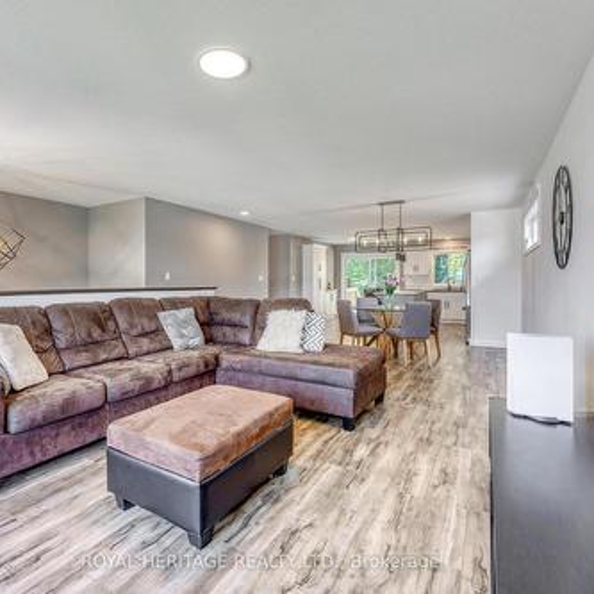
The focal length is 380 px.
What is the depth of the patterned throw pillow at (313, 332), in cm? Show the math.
Opposite edges: (314, 311), (313, 353)
Real span ≈ 40.2 cm
Apparent span = √((314 - 313)² + (353 - 311)²) = 42 px
Depth = focal length × real span / apparent span = 380 × 40.2 / 42 = 363.7 cm
